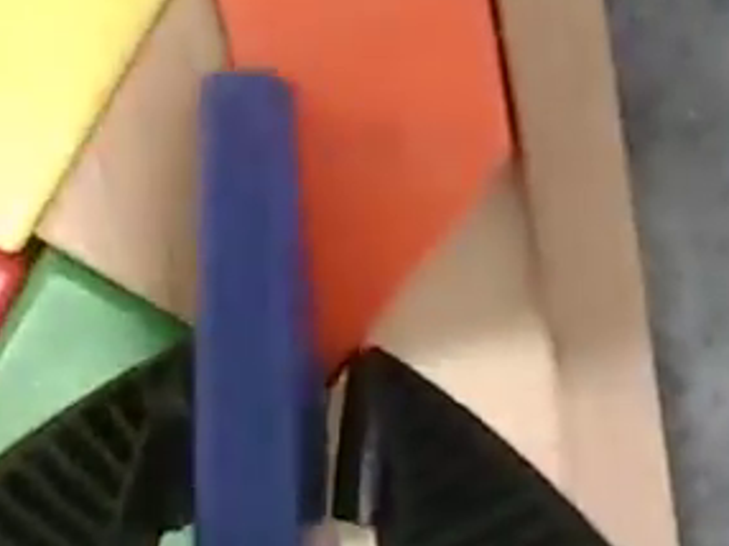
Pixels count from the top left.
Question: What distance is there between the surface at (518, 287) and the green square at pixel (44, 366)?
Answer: around 52 mm

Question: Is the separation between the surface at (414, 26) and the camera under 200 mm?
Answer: yes

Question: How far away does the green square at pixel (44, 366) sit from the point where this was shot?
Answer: around 124 mm

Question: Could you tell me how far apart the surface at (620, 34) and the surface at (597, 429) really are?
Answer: around 42 mm

